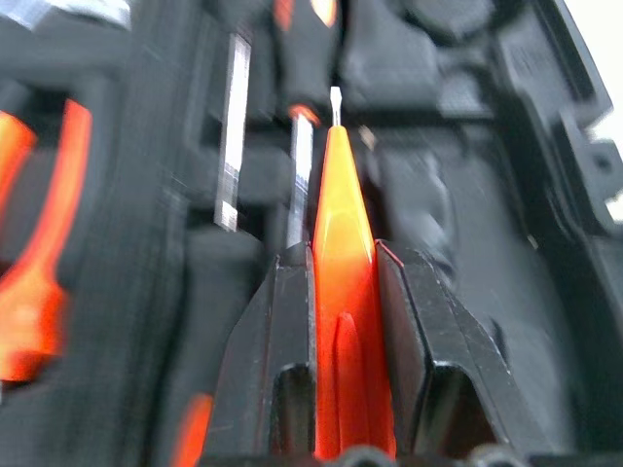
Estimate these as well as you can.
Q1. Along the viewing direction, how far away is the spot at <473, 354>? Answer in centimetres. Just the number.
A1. 6.0

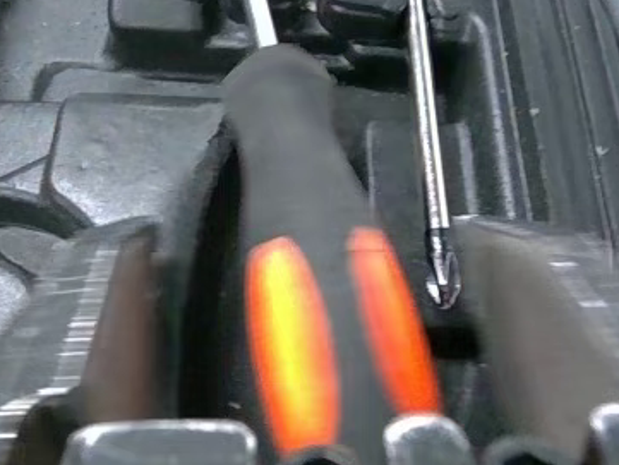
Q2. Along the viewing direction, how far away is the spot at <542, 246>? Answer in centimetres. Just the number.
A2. 9.0

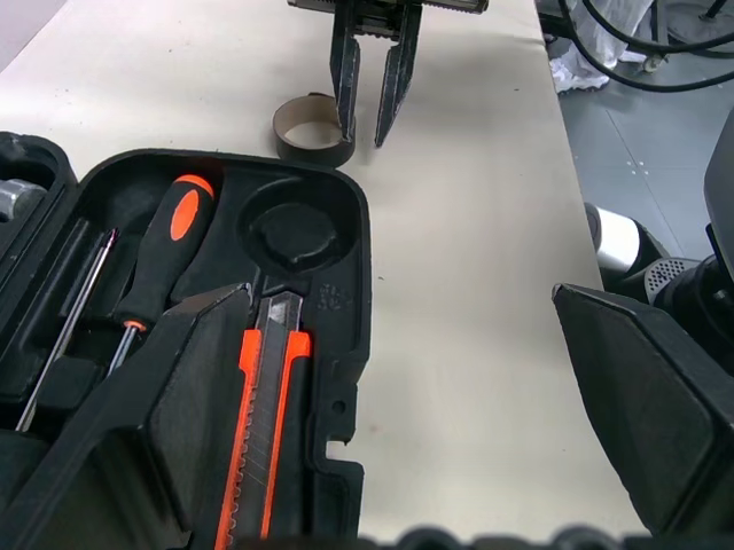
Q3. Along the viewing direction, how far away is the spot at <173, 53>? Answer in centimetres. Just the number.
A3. 32.3

